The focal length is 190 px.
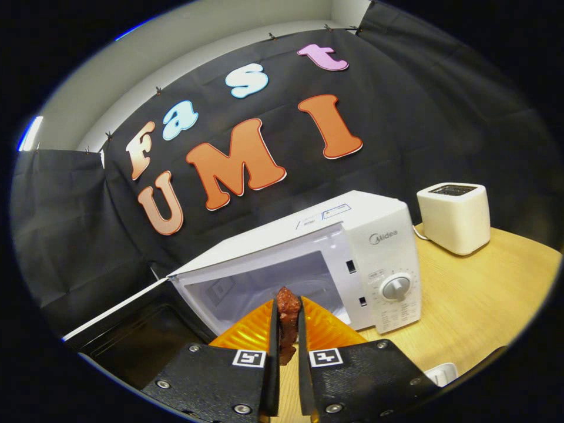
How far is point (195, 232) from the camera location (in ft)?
2.43

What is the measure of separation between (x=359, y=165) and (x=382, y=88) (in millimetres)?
429

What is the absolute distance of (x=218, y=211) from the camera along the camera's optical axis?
0.71 metres

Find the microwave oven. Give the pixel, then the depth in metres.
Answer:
(372,247), 0.194 metres

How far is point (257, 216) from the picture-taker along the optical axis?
68.9cm

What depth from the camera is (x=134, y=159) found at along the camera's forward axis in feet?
2.47

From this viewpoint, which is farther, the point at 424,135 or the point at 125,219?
the point at 125,219

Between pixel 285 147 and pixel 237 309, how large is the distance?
601 mm

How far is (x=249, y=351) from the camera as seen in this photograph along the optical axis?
0.06 metres

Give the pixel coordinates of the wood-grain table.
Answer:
(483, 293)

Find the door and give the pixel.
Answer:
[134,328]

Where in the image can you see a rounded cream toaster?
(453, 215)

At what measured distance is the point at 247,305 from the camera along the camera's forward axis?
0.43 meters

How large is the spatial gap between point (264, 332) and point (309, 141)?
653mm

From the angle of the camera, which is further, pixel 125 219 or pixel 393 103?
pixel 125 219

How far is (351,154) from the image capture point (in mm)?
601

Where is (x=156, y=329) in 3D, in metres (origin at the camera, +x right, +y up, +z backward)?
(-0.221, -0.230, -0.204)

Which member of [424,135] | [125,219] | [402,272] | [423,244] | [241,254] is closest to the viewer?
[402,272]

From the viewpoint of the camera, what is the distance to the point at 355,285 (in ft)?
0.77

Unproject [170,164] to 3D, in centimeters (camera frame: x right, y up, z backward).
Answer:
(-50.3, 24.2, -71.3)

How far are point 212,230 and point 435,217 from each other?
30.44 inches
